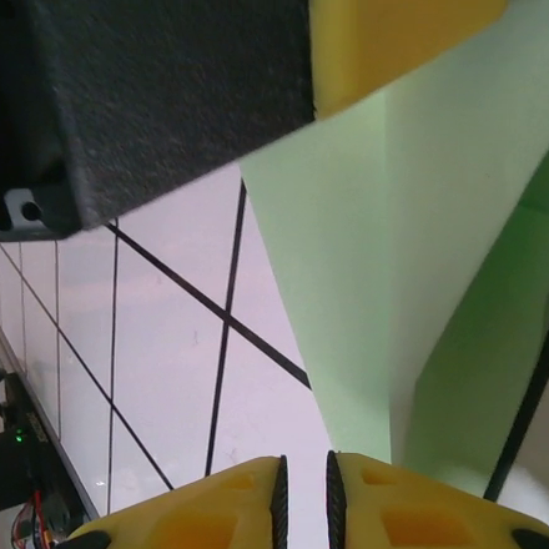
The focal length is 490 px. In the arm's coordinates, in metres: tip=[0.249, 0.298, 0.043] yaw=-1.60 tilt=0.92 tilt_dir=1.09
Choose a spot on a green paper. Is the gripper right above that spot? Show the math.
Green paper: pixel (443, 131)
Spot straight below the gripper: (415, 435)
Gap right in the picture ≈ 0.011 m
Gap up in the picture ≈ 0.065 m
Picture right, in the arm's axes = (cos(yaw), sin(yaw)) = (cos(-1.60), sin(-1.60)) = (-0.029, -1.000)
Picture up, in the arm's axes = (-sin(yaw), cos(yaw)) = (1.000, -0.029)
Move = gap right × picture right + gap up × picture up = 0.011 × (-0.029, -1.000) + 0.065 × (1.000, -0.029) = (0.065, -0.013) m
Target = tip + move = (0.249, 0.298) + (0.065, -0.013) = (0.314, 0.285) m
Length of the move = √(0.065² + (-0.013)²) = 0.066 m
Lined up (within 0.02 m)? 0.066 ≥ 0.02, so no
